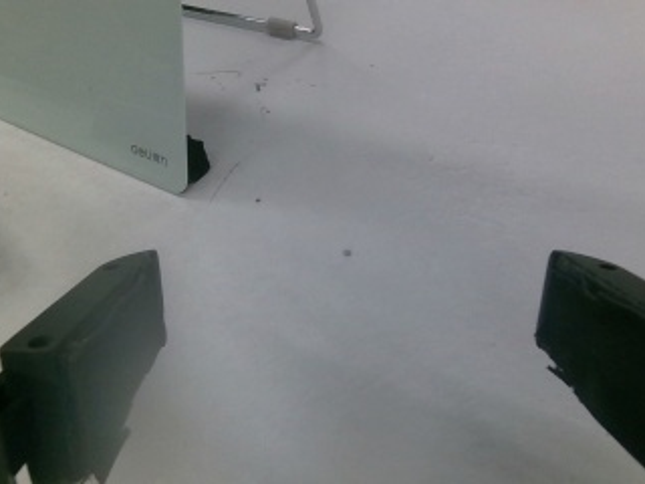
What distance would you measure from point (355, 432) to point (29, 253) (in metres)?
0.147

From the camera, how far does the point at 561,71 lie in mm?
230

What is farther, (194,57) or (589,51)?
(194,57)

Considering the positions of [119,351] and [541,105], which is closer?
[119,351]

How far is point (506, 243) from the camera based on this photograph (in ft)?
0.527

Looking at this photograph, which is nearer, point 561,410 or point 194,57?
point 561,410

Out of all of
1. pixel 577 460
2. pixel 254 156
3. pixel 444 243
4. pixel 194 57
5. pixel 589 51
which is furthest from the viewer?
pixel 194 57

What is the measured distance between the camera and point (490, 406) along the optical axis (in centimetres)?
12.4

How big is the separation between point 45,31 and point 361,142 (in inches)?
5.86

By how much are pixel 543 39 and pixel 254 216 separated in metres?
0.200

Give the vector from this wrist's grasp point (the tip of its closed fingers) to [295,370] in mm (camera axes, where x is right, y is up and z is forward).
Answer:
(-14, -31, 22)

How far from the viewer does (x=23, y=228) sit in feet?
0.598

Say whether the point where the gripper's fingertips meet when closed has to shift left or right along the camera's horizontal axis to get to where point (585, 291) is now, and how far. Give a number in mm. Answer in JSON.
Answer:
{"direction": "right", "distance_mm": 43}

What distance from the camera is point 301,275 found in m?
0.157

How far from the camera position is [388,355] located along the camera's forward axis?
135mm

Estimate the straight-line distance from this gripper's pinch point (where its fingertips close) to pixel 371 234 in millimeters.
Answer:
57

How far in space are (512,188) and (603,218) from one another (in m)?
0.033

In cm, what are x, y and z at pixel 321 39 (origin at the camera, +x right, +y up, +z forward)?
(-0.1, 12.6, 27.1)

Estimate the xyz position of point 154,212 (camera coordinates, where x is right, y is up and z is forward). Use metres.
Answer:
(-0.071, 0.012, 0.182)

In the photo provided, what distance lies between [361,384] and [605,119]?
0.556 ft

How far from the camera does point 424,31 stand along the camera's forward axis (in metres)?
0.268

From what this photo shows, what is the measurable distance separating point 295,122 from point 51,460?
0.600ft

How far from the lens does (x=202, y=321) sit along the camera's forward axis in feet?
0.482

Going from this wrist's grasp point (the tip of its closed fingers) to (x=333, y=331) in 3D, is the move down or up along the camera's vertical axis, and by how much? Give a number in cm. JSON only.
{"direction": "down", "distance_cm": 2.1}

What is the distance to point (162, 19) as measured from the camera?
0.153 metres

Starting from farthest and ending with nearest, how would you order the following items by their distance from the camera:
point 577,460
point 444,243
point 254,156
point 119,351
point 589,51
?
point 589,51 → point 254,156 → point 444,243 → point 577,460 → point 119,351

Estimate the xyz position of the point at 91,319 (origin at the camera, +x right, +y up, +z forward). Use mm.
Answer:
(-36, -12, 67)
